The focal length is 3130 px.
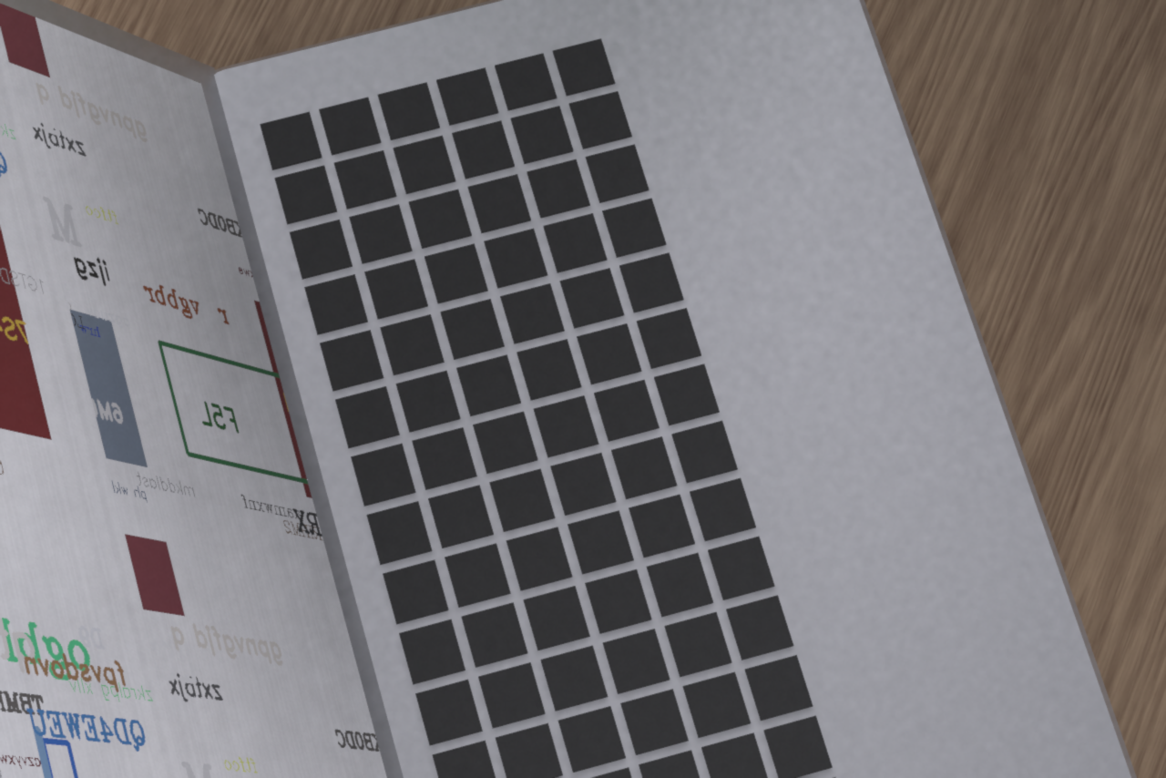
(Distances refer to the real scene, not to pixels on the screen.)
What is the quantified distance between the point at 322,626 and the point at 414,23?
0.674 ft

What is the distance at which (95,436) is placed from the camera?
0.84 metres

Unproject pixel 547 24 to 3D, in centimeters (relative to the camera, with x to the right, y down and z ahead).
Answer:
(-1.1, -11.6, 99.2)

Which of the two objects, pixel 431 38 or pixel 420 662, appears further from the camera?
pixel 431 38

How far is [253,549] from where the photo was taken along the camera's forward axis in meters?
0.89

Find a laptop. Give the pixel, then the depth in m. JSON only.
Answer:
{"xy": [508, 414], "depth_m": 0.947}

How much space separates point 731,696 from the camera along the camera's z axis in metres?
0.92

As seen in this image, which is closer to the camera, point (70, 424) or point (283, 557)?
point (70, 424)

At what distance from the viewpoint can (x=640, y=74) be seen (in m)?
0.99

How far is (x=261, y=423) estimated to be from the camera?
0.92 m

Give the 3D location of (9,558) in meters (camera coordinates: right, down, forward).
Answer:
(-0.144, 0.043, 0.789)

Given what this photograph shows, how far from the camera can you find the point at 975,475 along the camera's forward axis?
0.94 metres

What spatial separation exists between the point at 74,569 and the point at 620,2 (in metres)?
0.29

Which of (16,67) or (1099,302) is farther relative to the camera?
(1099,302)

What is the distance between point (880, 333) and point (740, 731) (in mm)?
133

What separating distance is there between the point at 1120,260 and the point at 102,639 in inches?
13.98

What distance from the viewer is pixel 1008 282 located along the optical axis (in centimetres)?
97.7

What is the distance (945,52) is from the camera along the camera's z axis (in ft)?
3.29
